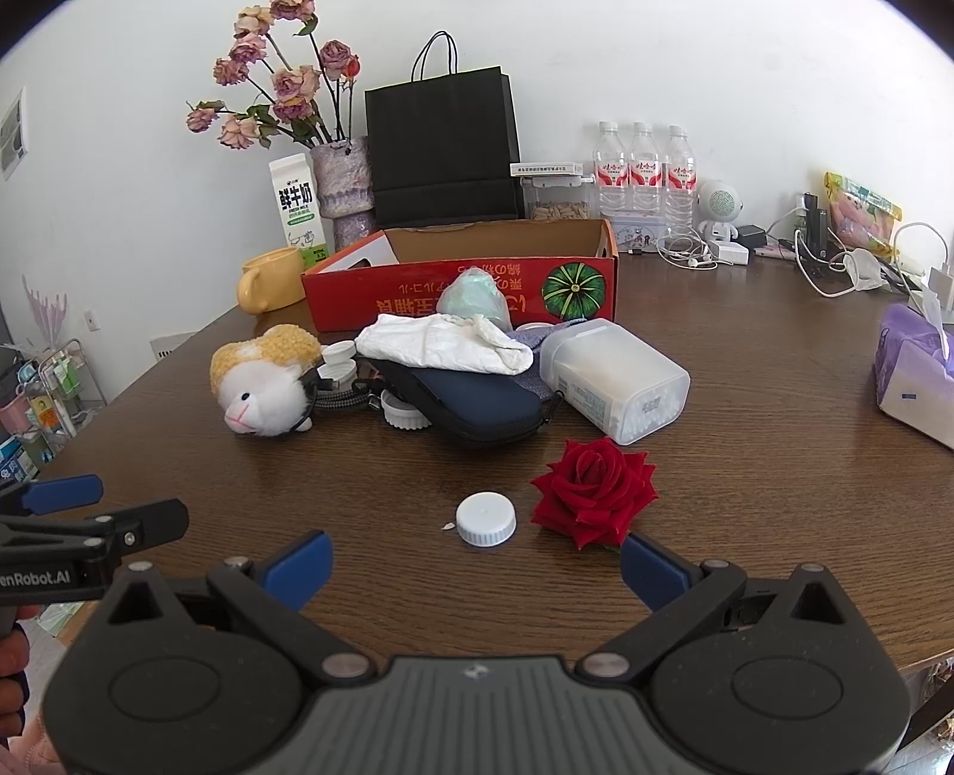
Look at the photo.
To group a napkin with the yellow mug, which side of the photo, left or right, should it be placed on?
left
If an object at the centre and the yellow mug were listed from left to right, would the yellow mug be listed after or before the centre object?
before
